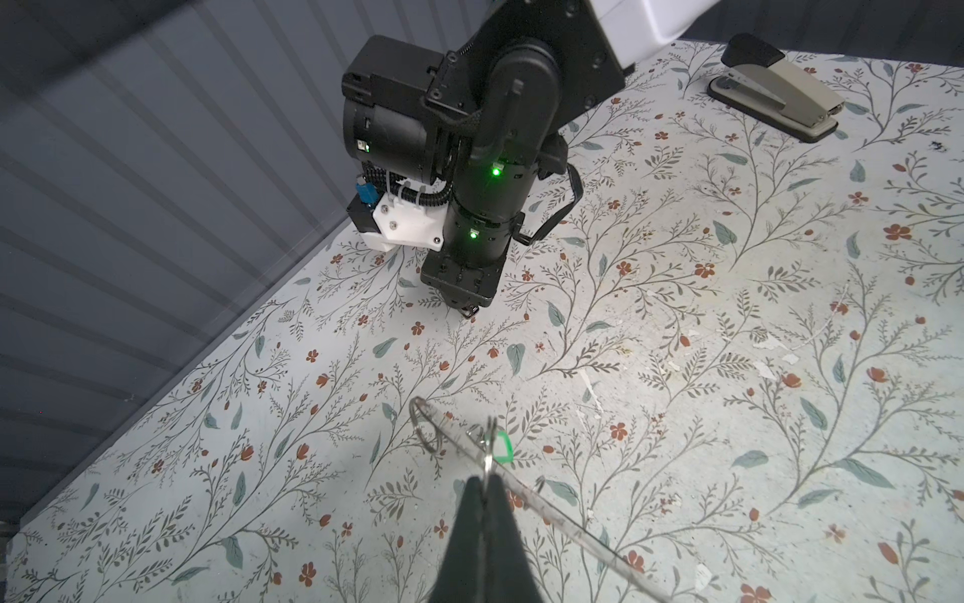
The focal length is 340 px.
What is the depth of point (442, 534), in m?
0.290
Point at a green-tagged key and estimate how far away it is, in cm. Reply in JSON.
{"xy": [502, 448], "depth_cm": 31.1}
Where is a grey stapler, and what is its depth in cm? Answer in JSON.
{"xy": [777, 88], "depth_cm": 39.2}
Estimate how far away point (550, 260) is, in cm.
40.1
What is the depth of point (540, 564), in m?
0.262
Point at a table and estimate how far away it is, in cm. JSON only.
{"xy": [678, 292], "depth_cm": 34.0}
